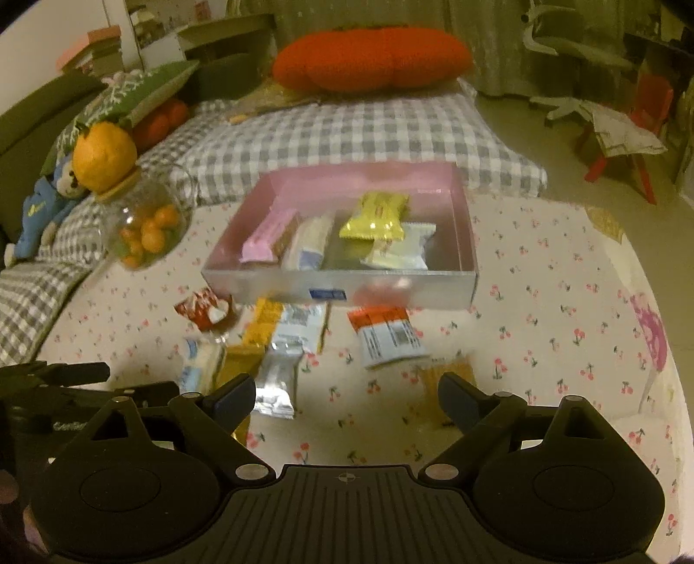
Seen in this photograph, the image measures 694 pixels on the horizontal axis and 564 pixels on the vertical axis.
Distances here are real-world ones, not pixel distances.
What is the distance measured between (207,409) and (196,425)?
0.060 ft

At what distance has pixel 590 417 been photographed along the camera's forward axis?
2.62 inches

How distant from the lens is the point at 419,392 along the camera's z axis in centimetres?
23.2

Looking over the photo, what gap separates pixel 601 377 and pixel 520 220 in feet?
0.691

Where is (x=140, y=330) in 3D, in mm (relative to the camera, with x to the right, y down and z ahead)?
(-247, 37, 327)

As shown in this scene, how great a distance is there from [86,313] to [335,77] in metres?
0.532

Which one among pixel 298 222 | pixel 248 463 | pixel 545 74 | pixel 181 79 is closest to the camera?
pixel 248 463

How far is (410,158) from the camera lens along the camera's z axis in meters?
0.389

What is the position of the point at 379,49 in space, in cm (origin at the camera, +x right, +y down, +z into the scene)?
(4.8, -38.5, 38.9)

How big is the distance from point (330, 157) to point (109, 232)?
1.104 ft

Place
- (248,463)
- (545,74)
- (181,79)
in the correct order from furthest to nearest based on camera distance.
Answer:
(545,74) > (181,79) > (248,463)

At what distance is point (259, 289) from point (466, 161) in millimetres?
303

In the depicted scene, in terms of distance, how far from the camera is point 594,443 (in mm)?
55

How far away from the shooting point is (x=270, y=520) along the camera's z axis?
0.141 ft

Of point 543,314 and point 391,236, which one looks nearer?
point 543,314

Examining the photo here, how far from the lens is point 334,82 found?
0.439 metres

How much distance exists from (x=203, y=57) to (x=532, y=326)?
199.7 centimetres

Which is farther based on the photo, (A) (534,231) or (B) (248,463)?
(A) (534,231)

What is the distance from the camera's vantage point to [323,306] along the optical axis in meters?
0.288

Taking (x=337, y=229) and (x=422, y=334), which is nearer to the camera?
(x=422, y=334)

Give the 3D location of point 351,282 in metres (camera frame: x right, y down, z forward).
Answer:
(0.002, -0.014, 0.269)

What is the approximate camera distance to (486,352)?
24.3 cm

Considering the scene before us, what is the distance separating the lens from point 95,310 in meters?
0.371
